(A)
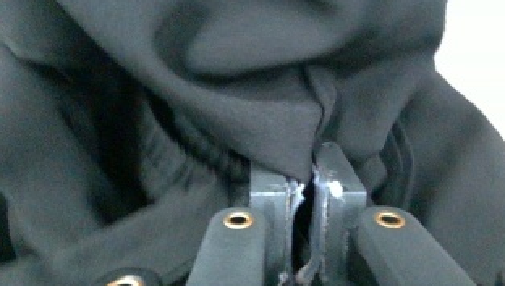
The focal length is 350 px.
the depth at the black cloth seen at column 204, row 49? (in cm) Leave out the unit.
8.3
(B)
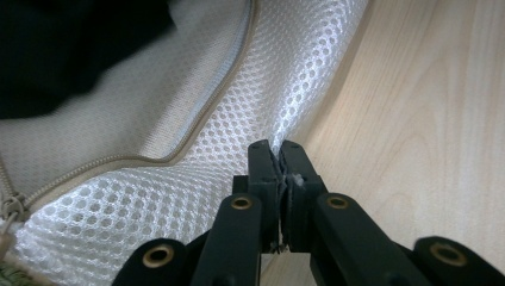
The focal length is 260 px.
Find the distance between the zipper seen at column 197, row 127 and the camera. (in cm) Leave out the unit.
12.5
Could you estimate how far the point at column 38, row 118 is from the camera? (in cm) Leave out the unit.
12.4
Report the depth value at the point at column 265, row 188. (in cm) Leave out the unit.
7.7
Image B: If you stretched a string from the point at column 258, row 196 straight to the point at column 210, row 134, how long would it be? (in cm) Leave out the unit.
5.4
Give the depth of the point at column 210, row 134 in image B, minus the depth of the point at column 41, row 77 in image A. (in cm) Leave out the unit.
2.5
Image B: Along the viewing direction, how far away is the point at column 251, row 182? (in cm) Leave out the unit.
7.7
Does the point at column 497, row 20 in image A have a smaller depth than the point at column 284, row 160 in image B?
no
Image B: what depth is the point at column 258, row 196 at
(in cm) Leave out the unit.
7.7
